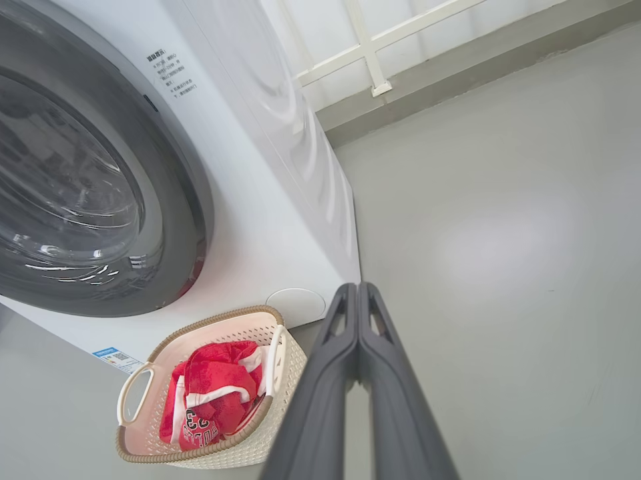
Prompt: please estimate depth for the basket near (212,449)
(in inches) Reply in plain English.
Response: Seen from the camera, the basket near (212,449) lies at a depth of 16.8 inches.

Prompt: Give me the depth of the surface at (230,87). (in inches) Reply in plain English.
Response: The range from the camera to the surface at (230,87) is 16.8 inches.

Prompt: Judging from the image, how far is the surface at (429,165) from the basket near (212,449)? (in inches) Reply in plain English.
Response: The Euclidean distance from the surface at (429,165) to the basket near (212,449) measures 33.6 inches.

